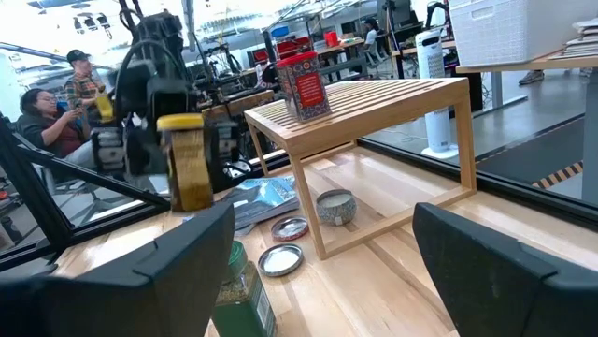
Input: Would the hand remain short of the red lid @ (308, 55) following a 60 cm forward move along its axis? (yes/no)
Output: no
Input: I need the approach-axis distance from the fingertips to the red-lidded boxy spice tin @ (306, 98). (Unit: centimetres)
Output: ~29.9 cm
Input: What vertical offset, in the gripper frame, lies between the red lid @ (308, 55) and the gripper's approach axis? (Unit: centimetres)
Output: 5.4 cm up
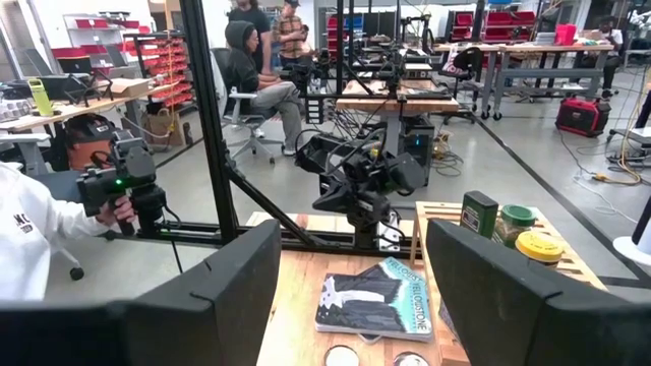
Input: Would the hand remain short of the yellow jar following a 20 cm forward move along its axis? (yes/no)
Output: yes
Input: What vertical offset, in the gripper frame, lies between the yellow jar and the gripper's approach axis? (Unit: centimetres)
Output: 16.0 cm down
